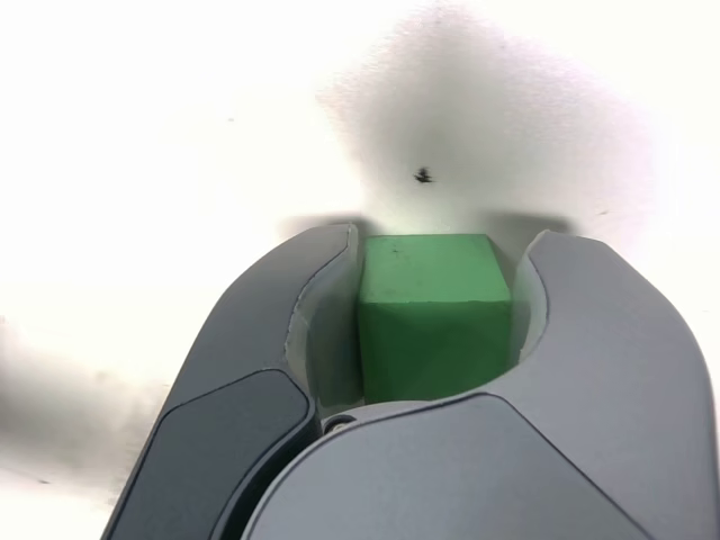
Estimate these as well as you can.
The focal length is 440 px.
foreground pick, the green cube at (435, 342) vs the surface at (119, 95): The green cube at (435, 342)
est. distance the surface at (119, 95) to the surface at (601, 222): 0.157 m
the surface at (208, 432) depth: 0.067 m
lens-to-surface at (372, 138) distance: 0.134 m
